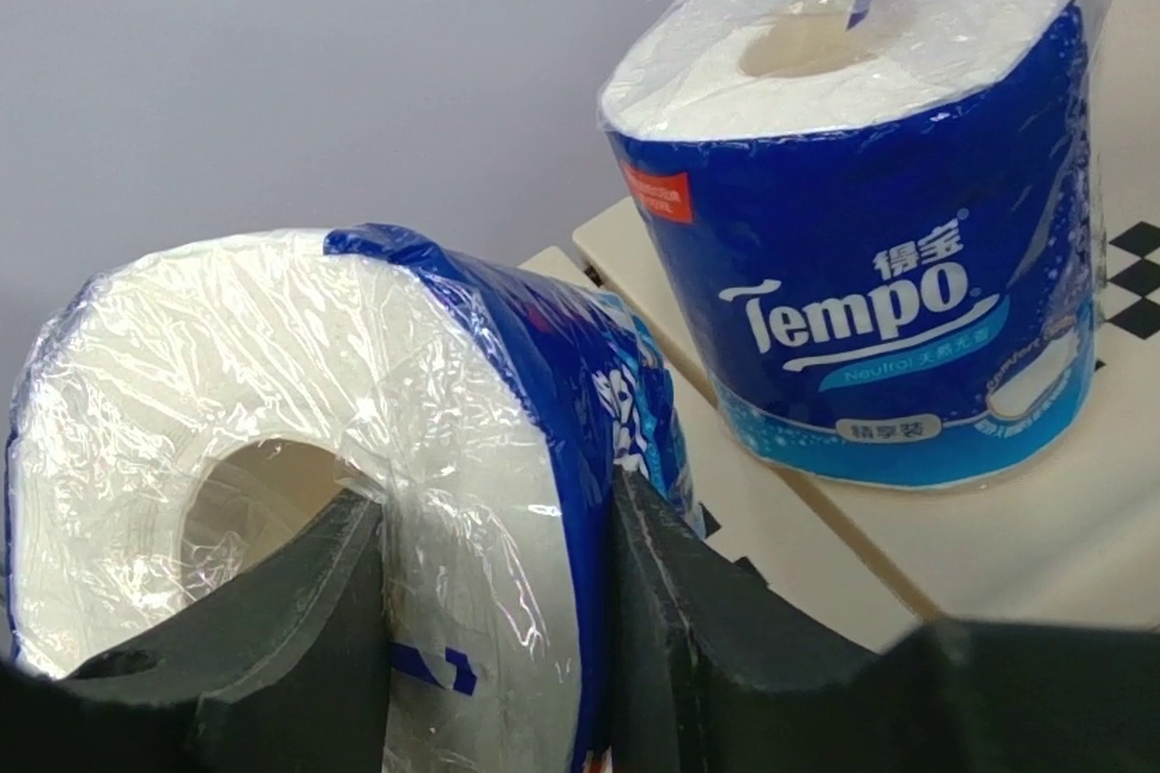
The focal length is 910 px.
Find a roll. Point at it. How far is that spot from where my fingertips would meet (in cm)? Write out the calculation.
Where the fingertips would meet: pixel (490, 492), depth ≈ 14.9 cm
Roll: pixel (847, 96), depth ≈ 17.8 cm
Ahead = object depth - fingertip depth = 17.8 - 14.9 = 2.9 cm
Right of the fingertips ≈ 7.0 cm
Down from the fingertips ≈ -7.5 cm
Total distance = sqrt(ahead^2 + right^2 + down^2) = sqrt(2.9^2 + 7.0^2 + (-7.5)^2) = 10.7 cm
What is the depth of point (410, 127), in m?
0.525
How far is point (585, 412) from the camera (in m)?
0.129
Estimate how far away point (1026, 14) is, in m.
0.173
